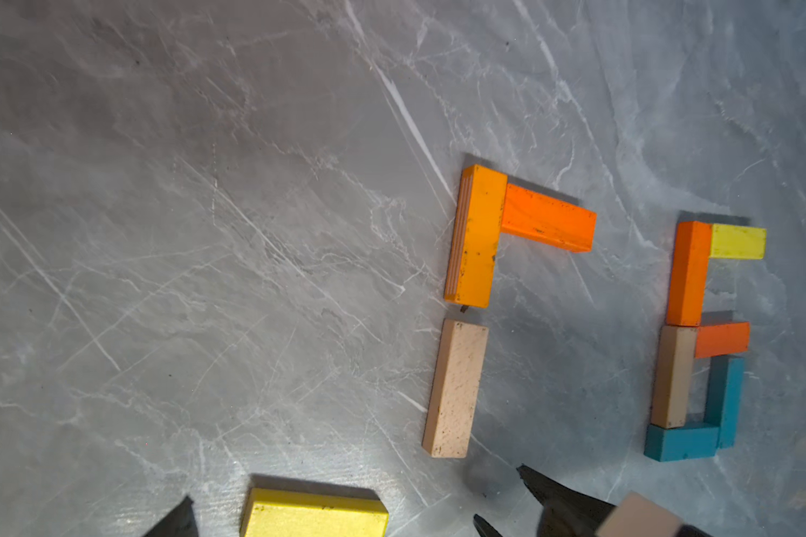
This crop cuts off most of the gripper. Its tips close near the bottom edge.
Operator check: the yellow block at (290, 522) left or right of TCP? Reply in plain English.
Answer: The lateral correction needed for the yellow block at (290, 522) is to the left.
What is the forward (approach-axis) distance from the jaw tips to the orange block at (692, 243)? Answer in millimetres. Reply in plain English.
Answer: Measured along the approach axis, the fingertips are short of the orange block at (692, 243) by 257 mm.
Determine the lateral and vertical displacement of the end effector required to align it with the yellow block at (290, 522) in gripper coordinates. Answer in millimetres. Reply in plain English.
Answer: The in-plane displacement from the gripper axis to the yellow block at (290, 522) amounts to 48 mm left and 111 mm down.
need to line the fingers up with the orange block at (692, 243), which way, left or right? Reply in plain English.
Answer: To center on the orange block at (692, 243), the arm must translate right.
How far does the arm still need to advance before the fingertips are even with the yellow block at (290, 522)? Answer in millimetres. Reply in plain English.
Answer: Projected onto the approach axis, the distance from the fingertips to the yellow block at (290, 522) comes to 79 mm.
